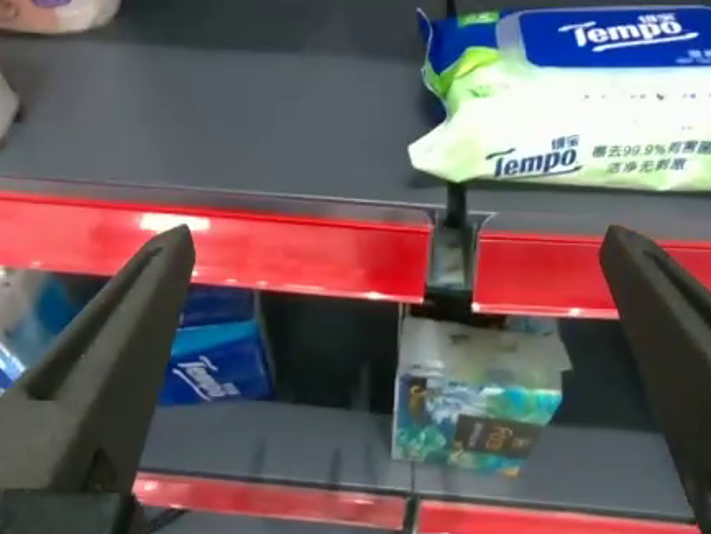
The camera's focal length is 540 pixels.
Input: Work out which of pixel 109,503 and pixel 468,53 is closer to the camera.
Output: Pixel 109,503.
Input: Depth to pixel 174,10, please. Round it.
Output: 0.38 metres.
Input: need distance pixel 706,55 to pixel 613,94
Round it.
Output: 0.05 metres.
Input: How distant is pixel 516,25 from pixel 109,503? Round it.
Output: 0.27 metres.
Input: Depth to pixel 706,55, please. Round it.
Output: 0.23 metres.
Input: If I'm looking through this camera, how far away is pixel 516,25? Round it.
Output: 0.26 metres.
